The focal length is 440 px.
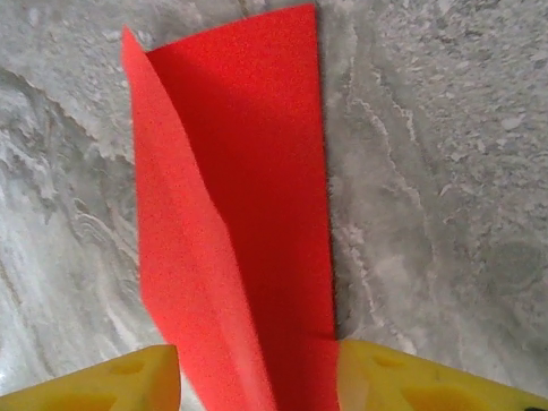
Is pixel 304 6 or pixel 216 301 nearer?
pixel 304 6

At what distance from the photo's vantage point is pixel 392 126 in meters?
0.119

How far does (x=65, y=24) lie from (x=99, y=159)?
0.246 feet

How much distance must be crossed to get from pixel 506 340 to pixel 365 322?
3.6 cm

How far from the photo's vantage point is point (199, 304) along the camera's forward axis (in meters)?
0.167

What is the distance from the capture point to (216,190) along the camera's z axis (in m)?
0.151

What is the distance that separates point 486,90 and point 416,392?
7.1cm

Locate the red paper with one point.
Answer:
[231,230]

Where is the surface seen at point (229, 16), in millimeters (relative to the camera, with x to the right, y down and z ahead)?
(-16, -66, 151)

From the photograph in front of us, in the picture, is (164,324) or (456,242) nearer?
(456,242)

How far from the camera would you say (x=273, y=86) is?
0.137 metres

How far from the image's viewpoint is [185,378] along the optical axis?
0.588 feet

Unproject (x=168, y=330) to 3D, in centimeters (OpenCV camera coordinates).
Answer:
(-4.4, 5.1, 18.1)

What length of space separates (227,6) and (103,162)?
9.7 cm

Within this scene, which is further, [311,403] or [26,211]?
[26,211]

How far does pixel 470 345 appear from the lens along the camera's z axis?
11.1 centimetres

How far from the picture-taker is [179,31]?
167mm

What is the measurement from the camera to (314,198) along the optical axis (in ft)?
0.437
